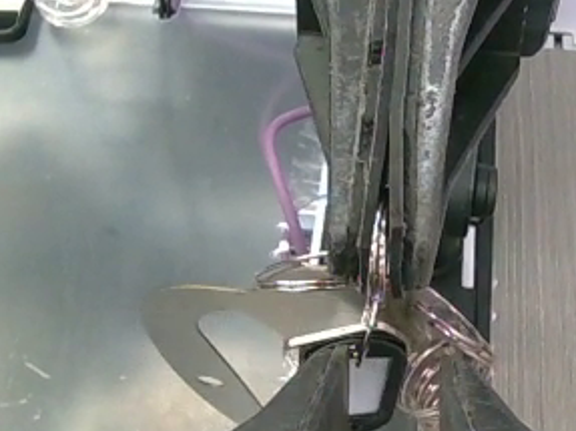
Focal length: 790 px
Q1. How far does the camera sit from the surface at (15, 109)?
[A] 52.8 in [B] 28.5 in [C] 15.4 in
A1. B

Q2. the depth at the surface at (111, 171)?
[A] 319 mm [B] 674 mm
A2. B

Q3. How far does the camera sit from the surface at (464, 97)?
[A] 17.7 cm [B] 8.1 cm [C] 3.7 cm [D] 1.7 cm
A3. A

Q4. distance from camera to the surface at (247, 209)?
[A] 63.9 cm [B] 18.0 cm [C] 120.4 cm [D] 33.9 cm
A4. A

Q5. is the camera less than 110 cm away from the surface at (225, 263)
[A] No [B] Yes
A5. B

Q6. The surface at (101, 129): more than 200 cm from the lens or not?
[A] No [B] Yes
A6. A

